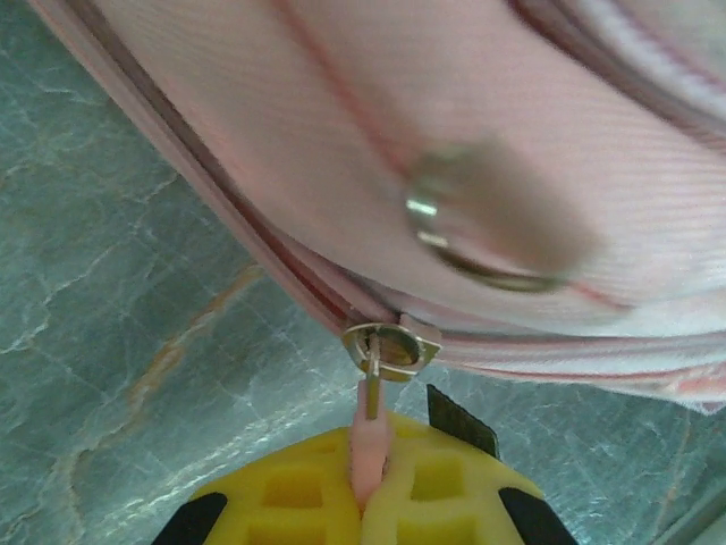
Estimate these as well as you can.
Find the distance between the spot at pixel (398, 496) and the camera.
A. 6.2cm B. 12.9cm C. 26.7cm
A.
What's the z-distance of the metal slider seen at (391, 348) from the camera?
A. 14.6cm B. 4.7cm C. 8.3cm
C.
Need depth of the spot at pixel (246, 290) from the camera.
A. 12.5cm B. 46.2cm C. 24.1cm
A.
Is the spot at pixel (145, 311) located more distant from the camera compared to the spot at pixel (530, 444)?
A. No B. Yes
A.
